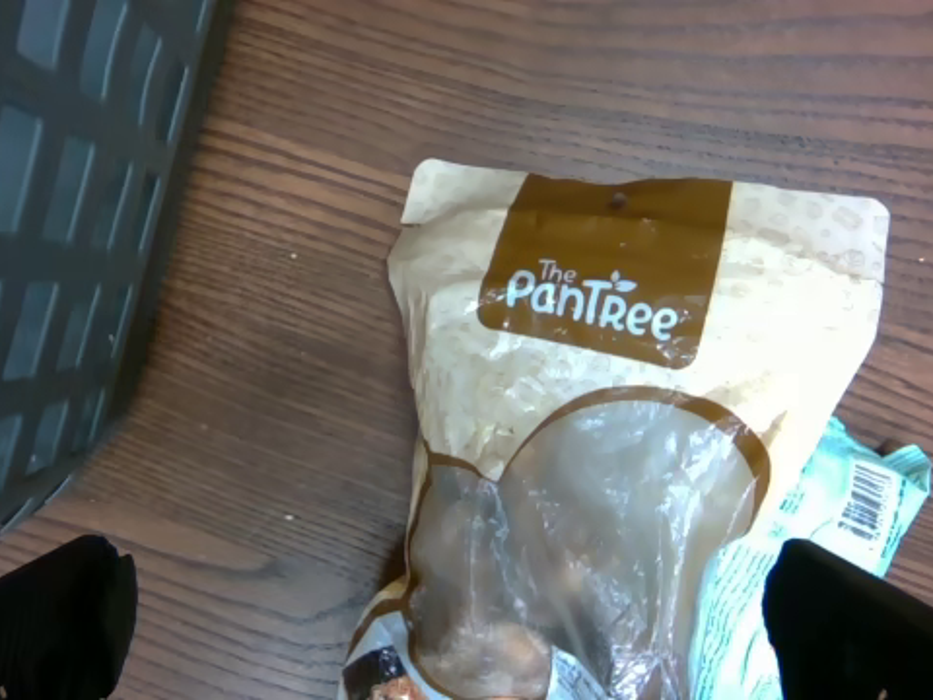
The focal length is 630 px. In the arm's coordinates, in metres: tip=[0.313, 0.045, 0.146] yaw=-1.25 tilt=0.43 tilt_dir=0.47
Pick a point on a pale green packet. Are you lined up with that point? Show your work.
Pale green packet: at (850, 506)
Where the gripper would land: (447, 445)
Error right in the picture ≈ 0.139 m
Error up in the picture ≈ -0.021 m
Picture right, in the arm's axes = (cos(yaw), sin(yaw)) = (cos(-1.25), sin(-1.25)) = (0.315, -0.949)
Picture up, in the arm's axes = (-sin(yaw), cos(yaw)) = (0.949, 0.315)
Move = error right × picture right + error up × picture up = 0.139 × (0.315, -0.949) + (-0.021) × (0.949, 0.315) = (0.024, -0.139) m
Goal = tip + move = (0.313, 0.045) + (0.024, -0.139) = (0.337, -0.094) m
Length of the move = √(0.024² + (-0.139)²) = 0.141 m
Lined up (within 0.02 m)? 0.141 ≥ 0.02, so no
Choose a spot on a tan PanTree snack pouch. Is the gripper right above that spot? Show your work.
Tan PanTree snack pouch: at (644, 314)
Where the gripper would land: (447, 445)
Error right in the picture ≈ 0.060 m
Error up in the picture ≈ 0.043 m
Picture right, in the arm's axes = (cos(yaw), sin(yaw)) = (cos(-1.25), sin(-1.25)) = (0.315, -0.949)
Picture up, in the arm's axes = (-sin(yaw), cos(yaw)) = (0.949, 0.315)
Move = error right × picture right + error up × picture up = 0.060 × (0.315, -0.949) + 0.043 × (0.949, 0.315) = (0.060, -0.043) m
Goal = tip + move = (0.313, 0.045) + (0.060, -0.043) = (0.373, 0.002) m
Length of the move = √(0.060² + (-0.043)²) = 0.074 m
Lined up (within 0.02 m)? 0.074 ≥ 0.02, so no
